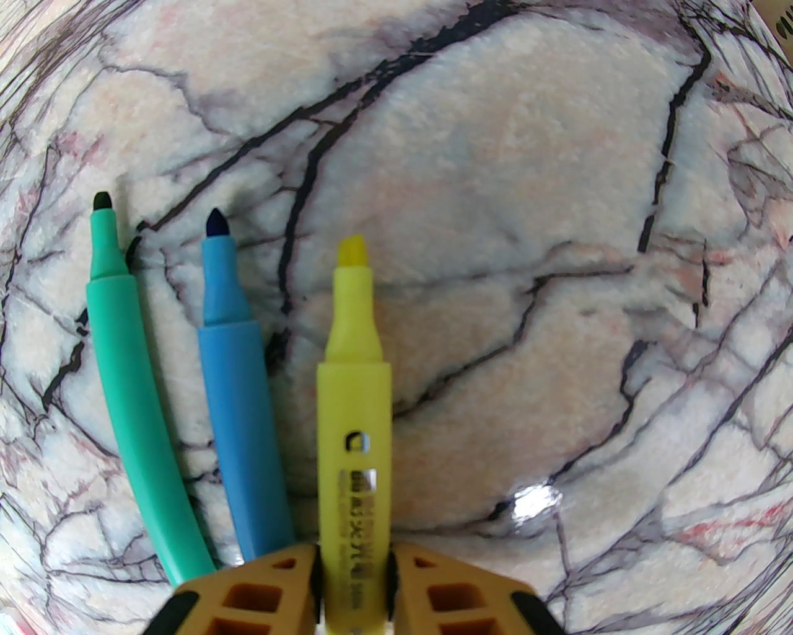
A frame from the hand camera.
Question: Is there more horizontal room between the green pen seen at (114, 302) and the left edge of the photo than between it and the right edge?
Answer: No.

Question: If the image were mirrored left to right before planning, on which side, left or right, would the green pen seen at (114, 302) appear?
Answer: Right.

